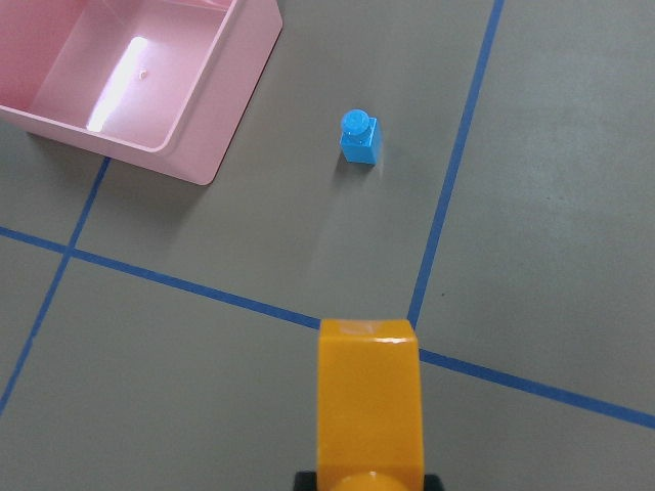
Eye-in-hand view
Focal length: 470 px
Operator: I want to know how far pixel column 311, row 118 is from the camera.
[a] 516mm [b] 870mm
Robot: a
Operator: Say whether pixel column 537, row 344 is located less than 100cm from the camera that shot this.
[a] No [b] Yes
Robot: b
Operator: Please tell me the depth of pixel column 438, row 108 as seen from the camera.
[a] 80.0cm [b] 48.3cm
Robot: b
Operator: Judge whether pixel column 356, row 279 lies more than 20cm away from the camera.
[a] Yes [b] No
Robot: a
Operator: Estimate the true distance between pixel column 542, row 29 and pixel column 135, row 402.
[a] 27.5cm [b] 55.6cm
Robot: b
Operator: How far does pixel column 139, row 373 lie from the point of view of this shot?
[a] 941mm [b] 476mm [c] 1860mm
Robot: b
